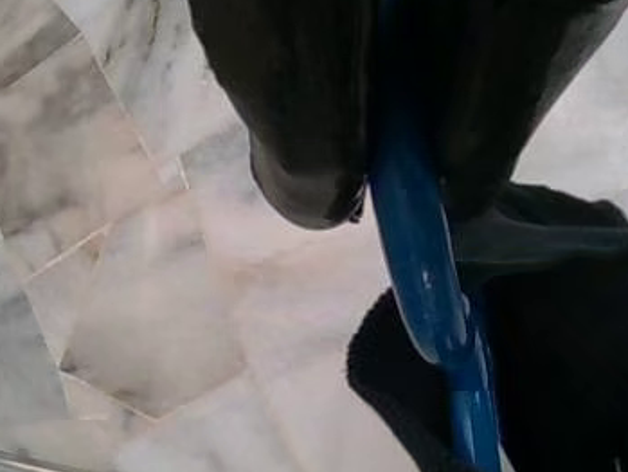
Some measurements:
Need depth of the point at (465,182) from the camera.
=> Maybe 3.2 inches.
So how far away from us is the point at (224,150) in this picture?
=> Around 35.6 inches.
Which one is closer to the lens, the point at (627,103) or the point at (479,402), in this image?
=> Should be the point at (479,402).
